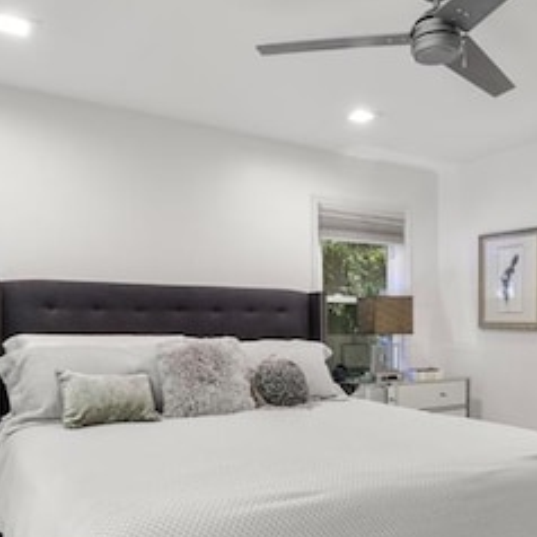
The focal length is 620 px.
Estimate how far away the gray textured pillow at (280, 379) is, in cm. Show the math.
Endpoints: (250, 382), (307, 382)
Physical size: about 29.9 cm
Apparent size = 307 - 250 = 57 px
Depth = focal length * physical size / apparent size = 620 * 29.9 / 57 = 325.2 cm
